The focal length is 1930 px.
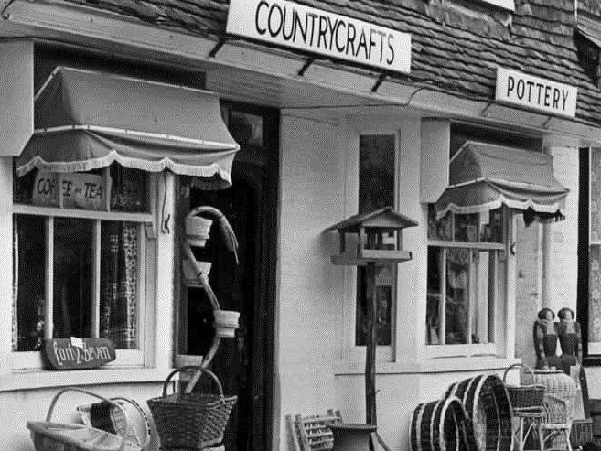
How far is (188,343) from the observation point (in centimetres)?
1178

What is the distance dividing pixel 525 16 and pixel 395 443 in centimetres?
354

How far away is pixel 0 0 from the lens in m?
8.75

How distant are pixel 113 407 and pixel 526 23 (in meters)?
5.80

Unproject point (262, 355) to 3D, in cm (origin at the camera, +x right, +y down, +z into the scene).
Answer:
(-24, 82, 1230)

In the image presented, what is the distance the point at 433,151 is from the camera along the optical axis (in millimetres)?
13210

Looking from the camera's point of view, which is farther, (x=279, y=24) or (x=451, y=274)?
(x=451, y=274)

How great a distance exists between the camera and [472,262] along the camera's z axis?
46.4 ft

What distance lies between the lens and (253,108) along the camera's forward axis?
12.1 meters

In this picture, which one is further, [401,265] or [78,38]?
[401,265]

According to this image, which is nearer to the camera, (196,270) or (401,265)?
(196,270)

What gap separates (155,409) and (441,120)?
3.72 m

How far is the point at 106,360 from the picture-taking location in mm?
10272

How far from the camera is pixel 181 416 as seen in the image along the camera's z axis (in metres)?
10.3

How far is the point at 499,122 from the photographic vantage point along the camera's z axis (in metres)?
13.6

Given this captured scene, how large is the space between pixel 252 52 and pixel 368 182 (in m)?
2.75

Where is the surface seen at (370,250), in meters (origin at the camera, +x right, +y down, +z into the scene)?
(0.45, 0.16, 12.53)

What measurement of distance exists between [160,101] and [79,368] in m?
1.46

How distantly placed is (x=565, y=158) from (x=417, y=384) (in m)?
3.27

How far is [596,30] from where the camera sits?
631 inches

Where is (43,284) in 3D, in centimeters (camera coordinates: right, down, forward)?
(-130, 29, 990)
